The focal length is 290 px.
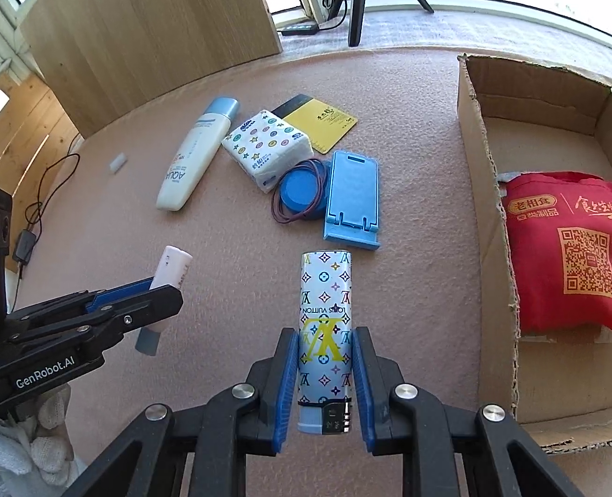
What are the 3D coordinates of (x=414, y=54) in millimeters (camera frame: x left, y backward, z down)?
(-125, -274, -237)

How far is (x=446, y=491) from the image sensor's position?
0.124 ft

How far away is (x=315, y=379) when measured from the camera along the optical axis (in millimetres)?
109

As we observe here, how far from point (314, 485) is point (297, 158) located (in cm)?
23.5

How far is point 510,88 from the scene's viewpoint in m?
0.168

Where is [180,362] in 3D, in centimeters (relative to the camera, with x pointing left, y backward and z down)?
(9.8, -19.5, 8.6)

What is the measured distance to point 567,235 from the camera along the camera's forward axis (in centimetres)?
10.1

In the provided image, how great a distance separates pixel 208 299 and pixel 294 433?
0.116 meters

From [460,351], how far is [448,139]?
16.6 centimetres

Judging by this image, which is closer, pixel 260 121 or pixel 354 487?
pixel 354 487

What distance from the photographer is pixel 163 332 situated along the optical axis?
211 millimetres

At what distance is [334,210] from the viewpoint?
189mm

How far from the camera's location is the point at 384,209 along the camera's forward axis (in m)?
0.198

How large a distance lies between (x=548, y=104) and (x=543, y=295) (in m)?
0.188

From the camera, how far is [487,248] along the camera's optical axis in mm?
138

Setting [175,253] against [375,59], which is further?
[375,59]

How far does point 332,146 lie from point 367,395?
208 millimetres

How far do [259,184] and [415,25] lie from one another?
36.4cm

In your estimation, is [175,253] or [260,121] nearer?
[175,253]

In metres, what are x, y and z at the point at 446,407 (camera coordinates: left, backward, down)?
(-0.040, -0.068, 0.046)

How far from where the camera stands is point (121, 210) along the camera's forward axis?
30.9 centimetres

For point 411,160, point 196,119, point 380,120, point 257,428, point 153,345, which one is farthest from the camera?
point 196,119

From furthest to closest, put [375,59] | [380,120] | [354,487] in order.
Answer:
[375,59] > [380,120] > [354,487]
